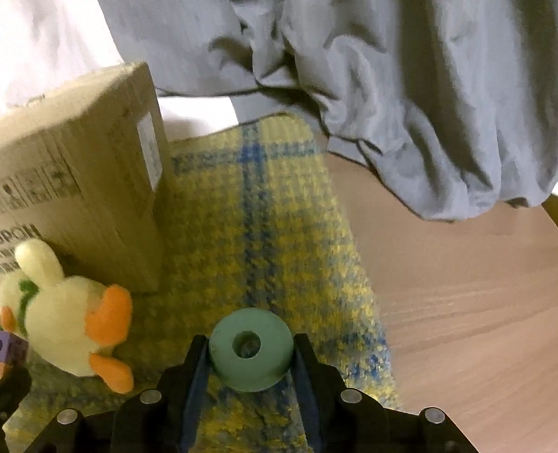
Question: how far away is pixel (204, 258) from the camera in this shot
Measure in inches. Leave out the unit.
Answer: 9.2

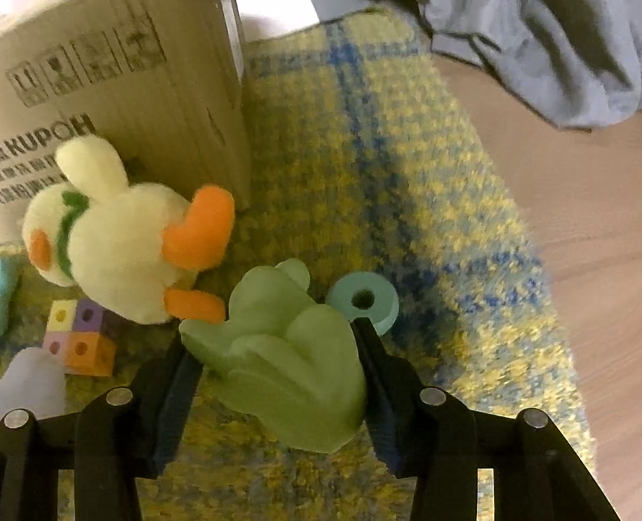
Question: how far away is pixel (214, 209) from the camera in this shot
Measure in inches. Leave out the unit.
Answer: 5.5

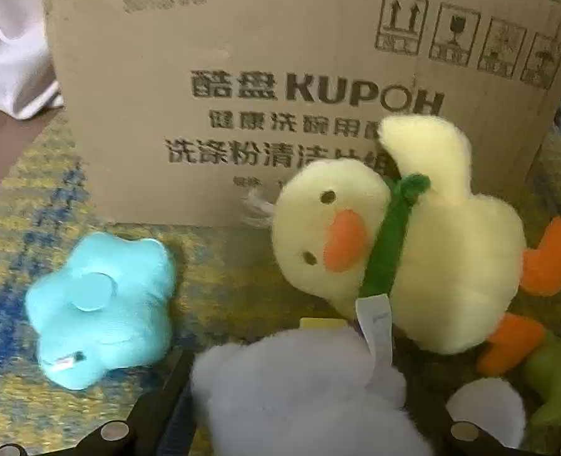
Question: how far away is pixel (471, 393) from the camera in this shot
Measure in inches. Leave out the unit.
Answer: 4.7

